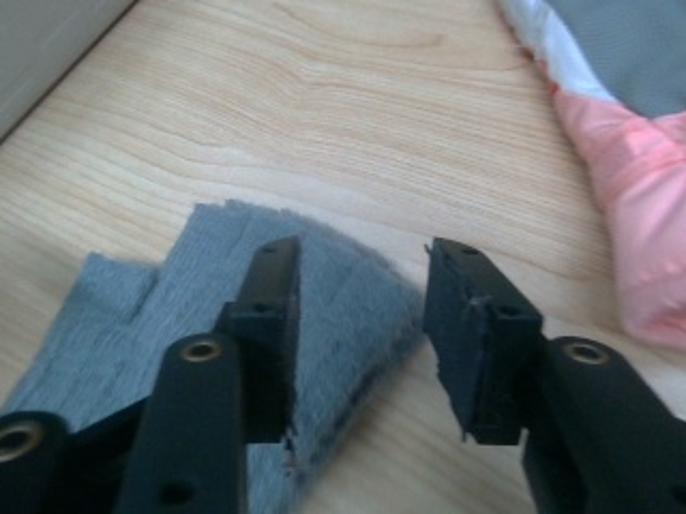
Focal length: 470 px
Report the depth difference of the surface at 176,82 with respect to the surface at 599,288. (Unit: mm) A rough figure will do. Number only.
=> 79
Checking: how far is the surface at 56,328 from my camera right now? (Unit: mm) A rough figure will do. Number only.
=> 168
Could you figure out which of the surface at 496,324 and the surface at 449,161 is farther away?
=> surface at 449,161
